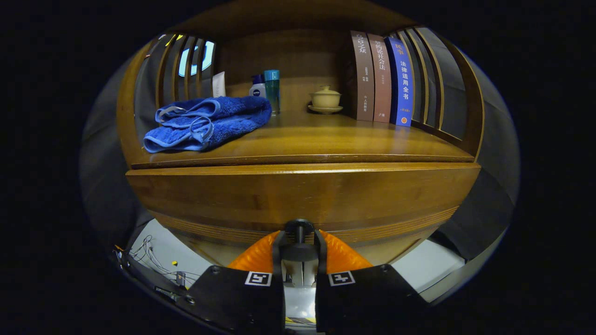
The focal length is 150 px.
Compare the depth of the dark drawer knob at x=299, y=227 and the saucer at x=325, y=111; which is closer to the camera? The dark drawer knob.
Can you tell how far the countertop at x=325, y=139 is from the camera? 5.9 inches or so.
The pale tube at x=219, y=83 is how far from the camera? It's roughly 11.3 inches from the lens.
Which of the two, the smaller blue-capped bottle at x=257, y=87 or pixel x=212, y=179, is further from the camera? That's the smaller blue-capped bottle at x=257, y=87.
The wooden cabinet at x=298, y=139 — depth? It's roughly 6.0 inches from the lens.
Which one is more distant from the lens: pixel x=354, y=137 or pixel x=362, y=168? That's pixel x=354, y=137.
